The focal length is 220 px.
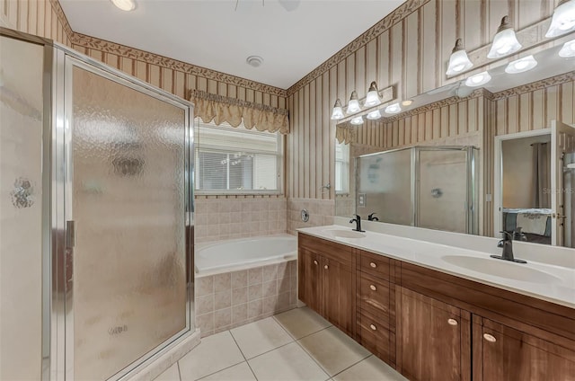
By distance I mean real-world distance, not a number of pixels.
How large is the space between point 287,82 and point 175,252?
249 cm

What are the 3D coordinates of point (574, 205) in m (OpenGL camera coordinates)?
(1.39, -0.07, -1.09)

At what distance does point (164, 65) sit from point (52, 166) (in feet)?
6.48

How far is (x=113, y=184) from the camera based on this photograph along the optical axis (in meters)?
1.32

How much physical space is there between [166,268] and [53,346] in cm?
65

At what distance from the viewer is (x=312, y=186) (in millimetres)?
2820

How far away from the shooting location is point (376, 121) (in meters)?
2.06

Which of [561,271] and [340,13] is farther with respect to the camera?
[340,13]

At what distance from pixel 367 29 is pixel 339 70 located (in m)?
0.45

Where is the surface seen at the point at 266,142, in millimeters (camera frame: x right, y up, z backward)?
(-302, 688, -3215)

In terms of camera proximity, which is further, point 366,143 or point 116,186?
point 366,143

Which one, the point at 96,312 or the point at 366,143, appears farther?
the point at 366,143

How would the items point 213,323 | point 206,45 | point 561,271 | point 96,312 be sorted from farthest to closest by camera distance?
point 206,45, point 213,323, point 96,312, point 561,271

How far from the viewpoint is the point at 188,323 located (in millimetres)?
1782

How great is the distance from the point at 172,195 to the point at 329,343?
5.50ft

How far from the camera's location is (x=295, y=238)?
303 cm

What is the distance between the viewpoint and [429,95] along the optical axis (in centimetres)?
164

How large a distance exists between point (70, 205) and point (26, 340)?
0.60 metres

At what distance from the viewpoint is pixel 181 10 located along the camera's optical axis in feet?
5.96

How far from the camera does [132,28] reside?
203 centimetres

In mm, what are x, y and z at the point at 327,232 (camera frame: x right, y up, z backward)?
(374, -391, -2102)

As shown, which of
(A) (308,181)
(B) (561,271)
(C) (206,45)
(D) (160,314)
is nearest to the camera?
(B) (561,271)

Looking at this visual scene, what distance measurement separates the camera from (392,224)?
6.33ft
